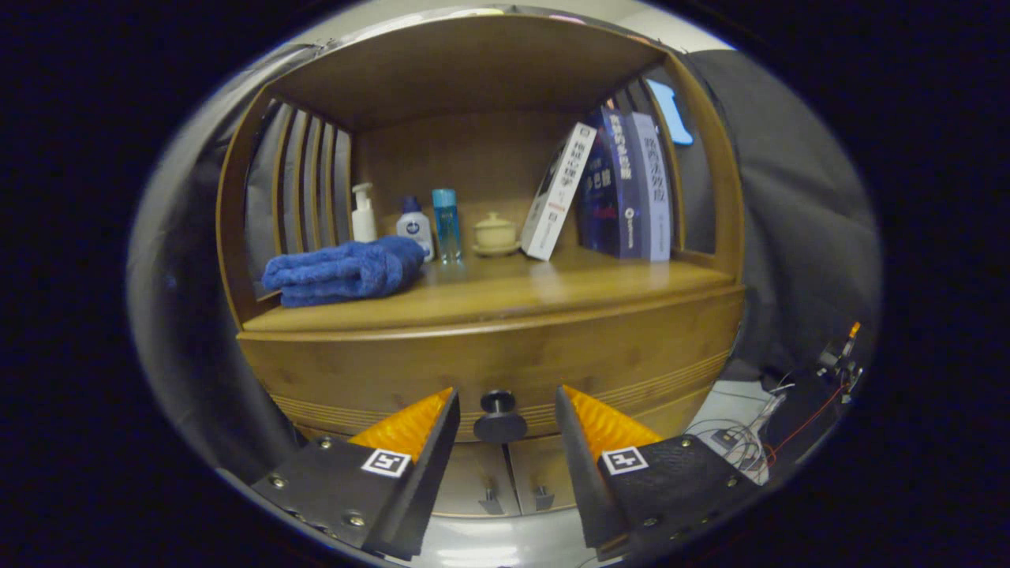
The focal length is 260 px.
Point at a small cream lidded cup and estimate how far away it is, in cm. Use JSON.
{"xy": [496, 234], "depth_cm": 40.7}
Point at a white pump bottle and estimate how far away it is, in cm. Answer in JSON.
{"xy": [364, 213], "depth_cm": 39.3}
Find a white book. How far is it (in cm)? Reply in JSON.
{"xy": [559, 192], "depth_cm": 33.1}
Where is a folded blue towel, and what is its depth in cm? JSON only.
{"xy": [342, 272], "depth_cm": 20.8}
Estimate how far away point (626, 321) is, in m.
0.19
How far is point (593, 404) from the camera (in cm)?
12.3
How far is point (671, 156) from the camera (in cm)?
25.2
